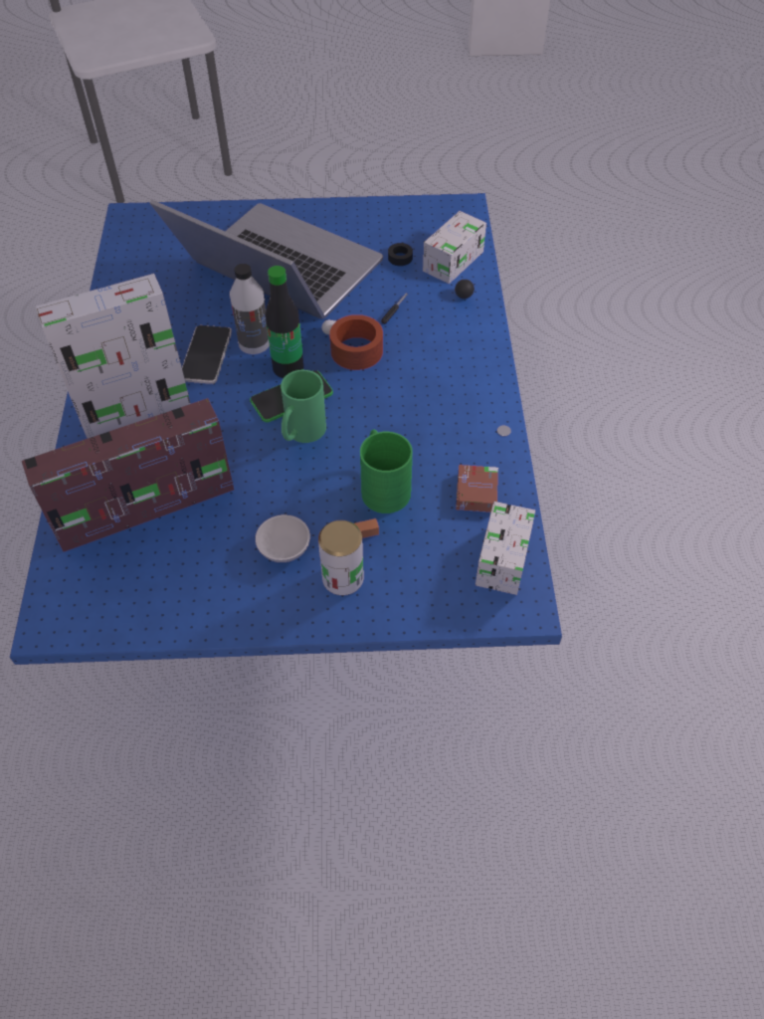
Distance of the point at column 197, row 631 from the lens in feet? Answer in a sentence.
The camera depth at the point at column 197, row 631 is 4.7 ft.
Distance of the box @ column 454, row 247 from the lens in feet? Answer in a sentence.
The camera depth at the box @ column 454, row 247 is 6.1 ft.
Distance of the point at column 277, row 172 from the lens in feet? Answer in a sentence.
The camera depth at the point at column 277, row 172 is 10.4 ft.
